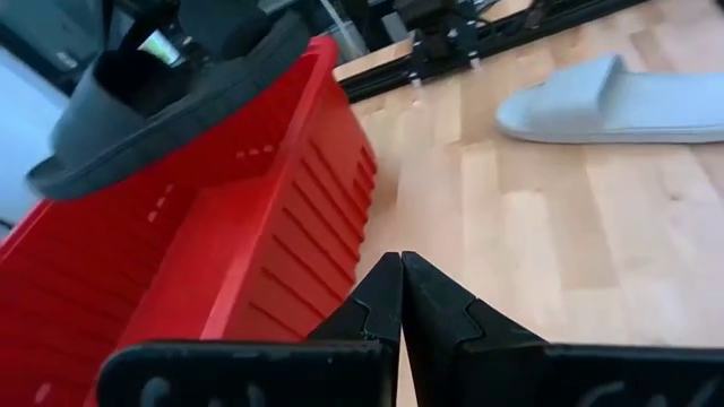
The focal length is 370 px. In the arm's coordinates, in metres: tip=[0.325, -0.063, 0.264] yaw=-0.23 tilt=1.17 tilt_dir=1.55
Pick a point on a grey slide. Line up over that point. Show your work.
Grey slide: pixel (600, 103)
Spot straight below the gripper: below the image
Gap right in the image: about 0.173 m
Gap up in the image: about 0.300 m
Image right, in the arm's axes = (cos(yaw), sin(yaw)) = (cos(-0.23), sin(-0.23)) = (0.974, -0.228)
Image up, in the arm's axes = (-sin(yaw), cos(yaw)) = (0.228, 0.974)
Move = gap right * image right + gap up * image up = 0.173 * (0.974, -0.228) + 0.300 * (0.228, 0.974) = (0.237, 0.253) m
Goal = tip + move = (0.325, -0.063) + (0.237, 0.253) = (0.562, 0.190) m
Length of the move = sqrt(0.237^2 + 0.253^2) = 0.347 m
Lined up to begin with (within 0.02 m)? 0.347 >= 0.02, so no
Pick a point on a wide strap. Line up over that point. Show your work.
Wide strap: pixel (567, 106)
Spot straight below the gripper: below the image
Gap right in the image: about 0.144 m
Gap up in the image: about 0.312 m
Image right, in the arm's axes = (cos(yaw), sin(yaw)) = (cos(-0.23), sin(-0.23)) = (0.974, -0.228)
Image up, in the arm's axes = (-sin(yaw), cos(yaw)) = (0.228, 0.974)
Move = gap right * image right + gap up * image up = 0.144 * (0.974, -0.228) + 0.312 * (0.228, 0.974) = (0.211, 0.271) m
Goal = tip + move = (0.325, -0.063) + (0.211, 0.271) = (0.536, 0.208) m
Length of the move = sqrt(0.211^2 + 0.271^2) = 0.343 m
Lined up to begin with (within 0.02 m)? 0.343 >= 0.02, so no
